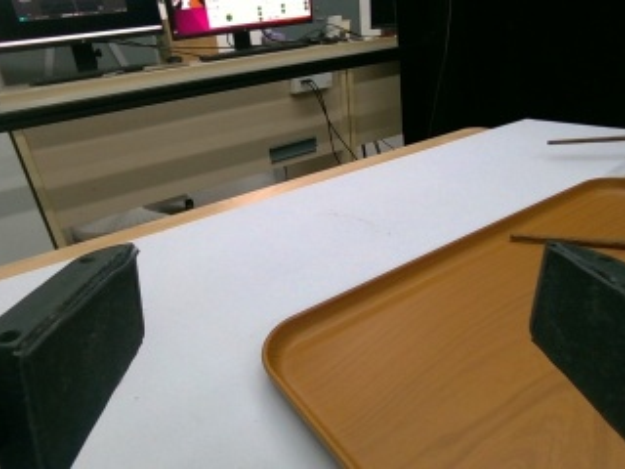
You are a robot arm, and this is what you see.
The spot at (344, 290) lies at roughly 29.8cm from the camera.
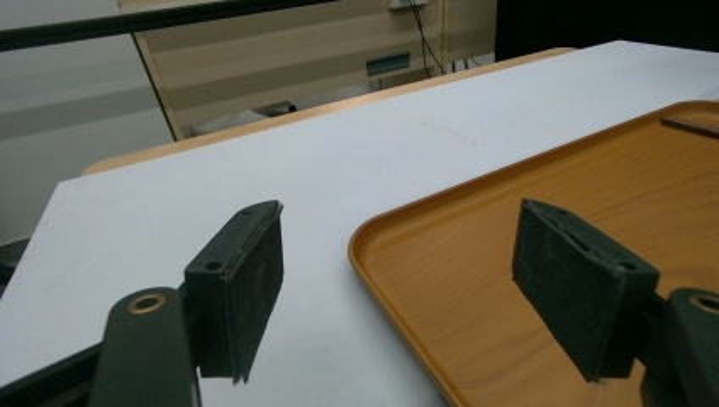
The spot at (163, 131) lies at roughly 127.8cm from the camera.
